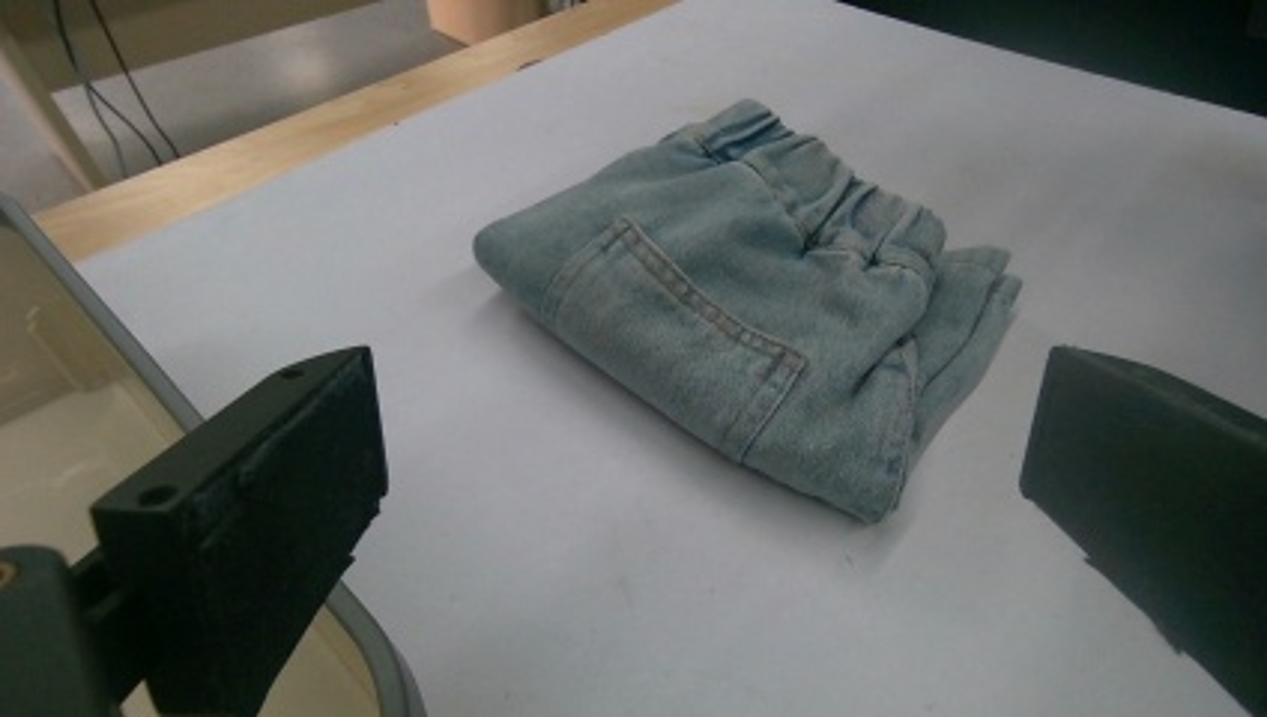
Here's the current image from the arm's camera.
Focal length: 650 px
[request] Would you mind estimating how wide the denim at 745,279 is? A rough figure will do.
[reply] Approx. 18cm
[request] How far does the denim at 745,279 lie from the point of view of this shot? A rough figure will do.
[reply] Approx. 26cm
